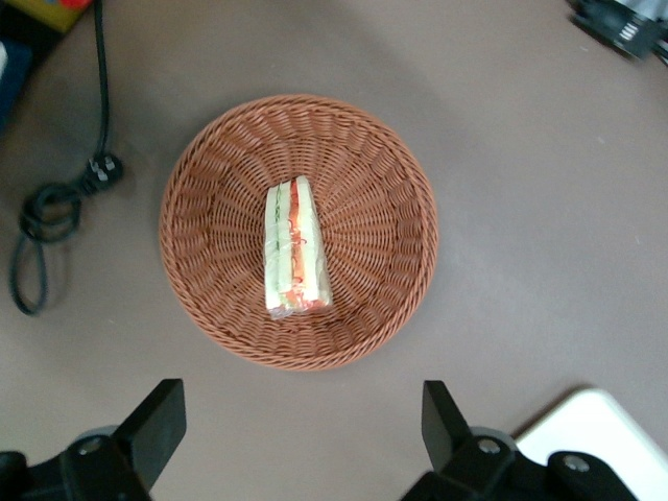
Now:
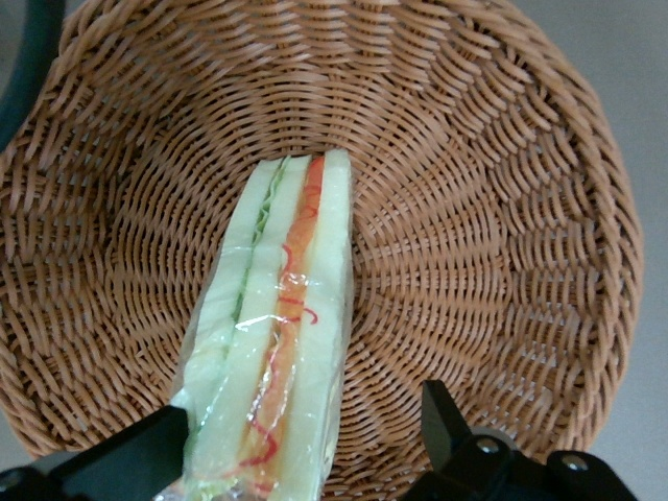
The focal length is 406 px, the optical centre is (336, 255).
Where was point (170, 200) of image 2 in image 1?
[233, 215]
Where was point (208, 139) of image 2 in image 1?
[243, 184]
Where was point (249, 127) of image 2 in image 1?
[260, 174]
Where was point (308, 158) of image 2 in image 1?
[289, 182]
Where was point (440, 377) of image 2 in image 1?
[374, 263]
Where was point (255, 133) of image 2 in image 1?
[263, 176]
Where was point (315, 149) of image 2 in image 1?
[291, 176]
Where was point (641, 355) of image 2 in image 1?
[468, 231]
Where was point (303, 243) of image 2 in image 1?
[295, 216]
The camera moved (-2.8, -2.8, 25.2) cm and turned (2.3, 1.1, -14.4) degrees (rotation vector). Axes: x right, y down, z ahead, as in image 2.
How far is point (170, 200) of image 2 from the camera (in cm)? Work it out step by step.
Match in image 1: (233, 215)
Lens distortion: small
With the camera's turn undone = (233, 215) rotated by (-2.3, -1.1, 14.4) degrees = (236, 206)
Shift in x = 236 − 170 = 66 px
Pixels from centre = 236 − 336 = -100 px
Depth = (focal length × move right − pixels from centre × move ahead) / shift = (406 × (-2.8) − (-100) × 25.2) / 66 = (-1136.8 − (-2520)) / 66 = 1383.2 / 66 = 21.0 cm
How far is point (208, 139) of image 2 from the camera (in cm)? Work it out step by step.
Match in image 1: (243, 184)
Lens distortion: small
With the camera's turn undone = (243, 184) rotated by (-2.3, -1.1, 14.4) degrees = (254, 179)
Shift in x = 254 − 208 = 46 px
Pixels from centre = 254 − 336 = -82 px
Depth = (focal length × move right − pixels from centre × move ahead) / shift = (406 × (-2.8) − (-82) × 25.2) / 46 = (-1136.8 − (-2066.4)) / 46 = 929.6 / 46 = 20.2 cm
